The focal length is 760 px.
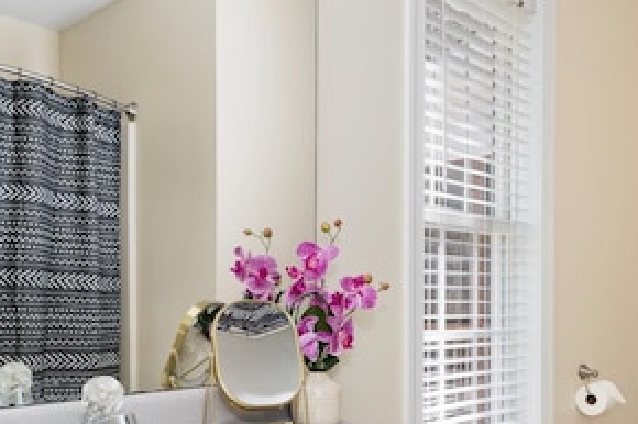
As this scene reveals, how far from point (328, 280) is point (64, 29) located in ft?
2.65

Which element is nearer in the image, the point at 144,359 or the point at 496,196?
the point at 144,359

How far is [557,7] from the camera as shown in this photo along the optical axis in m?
2.78

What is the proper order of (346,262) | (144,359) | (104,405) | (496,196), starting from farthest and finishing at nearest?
(496,196)
(346,262)
(144,359)
(104,405)

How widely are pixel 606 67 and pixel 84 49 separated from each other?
231 cm

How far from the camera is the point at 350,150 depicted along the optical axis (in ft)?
6.20

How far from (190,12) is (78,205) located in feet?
1.56

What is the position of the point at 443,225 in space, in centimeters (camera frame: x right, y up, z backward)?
(37, -4, -226)

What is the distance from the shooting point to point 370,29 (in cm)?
197

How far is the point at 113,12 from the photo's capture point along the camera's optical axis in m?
1.45

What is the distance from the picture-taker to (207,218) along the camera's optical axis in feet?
5.09

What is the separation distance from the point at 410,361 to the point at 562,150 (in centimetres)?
117

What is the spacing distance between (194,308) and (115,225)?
0.77 feet

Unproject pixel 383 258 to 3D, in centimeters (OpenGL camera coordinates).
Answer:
(17, -12, -196)

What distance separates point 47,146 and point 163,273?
327 millimetres

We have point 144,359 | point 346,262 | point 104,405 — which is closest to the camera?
point 104,405

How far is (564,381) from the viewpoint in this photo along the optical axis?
106 inches

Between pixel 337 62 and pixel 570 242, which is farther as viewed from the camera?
pixel 570 242

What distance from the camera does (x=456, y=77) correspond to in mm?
2345

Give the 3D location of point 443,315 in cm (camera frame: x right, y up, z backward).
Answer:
(37, -31, -226)

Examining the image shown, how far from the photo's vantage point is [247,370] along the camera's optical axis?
1461mm

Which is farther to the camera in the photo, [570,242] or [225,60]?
[570,242]

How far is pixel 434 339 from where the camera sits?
2206mm
